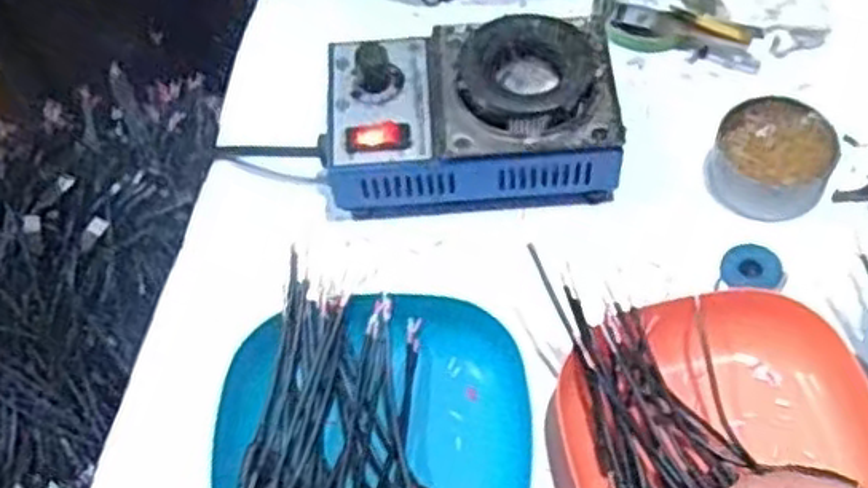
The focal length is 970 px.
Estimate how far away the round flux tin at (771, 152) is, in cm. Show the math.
Endpoints: (706, 158), (840, 157)
True size ≈ 7.2 cm
Size in the image = √((840 - 706)² + (158 - 157)²) = 134 px
Distance from the camera = focal length × true size / size in the image = 970 × 7.2 / 134 = 52.1 cm
